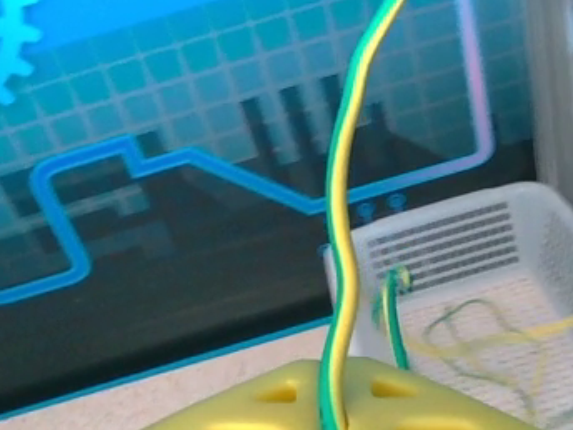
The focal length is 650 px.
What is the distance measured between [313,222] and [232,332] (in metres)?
0.183

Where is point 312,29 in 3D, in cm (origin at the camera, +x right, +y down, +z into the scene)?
(2.5, -18.2, 62.7)

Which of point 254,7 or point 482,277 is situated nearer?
point 254,7

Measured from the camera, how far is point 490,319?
0.720 meters

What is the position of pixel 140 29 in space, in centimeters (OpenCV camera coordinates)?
(-13.8, -17.6, 61.3)

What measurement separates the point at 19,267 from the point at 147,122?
22.9cm

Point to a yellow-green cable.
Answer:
(348, 112)

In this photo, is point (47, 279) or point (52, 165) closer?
point (52, 165)

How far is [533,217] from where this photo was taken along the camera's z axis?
28.63 inches

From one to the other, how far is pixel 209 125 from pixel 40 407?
1.358ft

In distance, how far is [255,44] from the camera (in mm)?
630

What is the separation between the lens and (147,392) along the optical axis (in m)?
0.793

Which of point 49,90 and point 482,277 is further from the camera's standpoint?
point 482,277

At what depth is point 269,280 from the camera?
788mm

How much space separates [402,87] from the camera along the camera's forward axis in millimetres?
667

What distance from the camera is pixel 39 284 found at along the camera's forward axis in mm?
757

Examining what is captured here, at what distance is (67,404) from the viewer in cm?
81.4

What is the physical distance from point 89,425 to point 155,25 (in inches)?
18.05
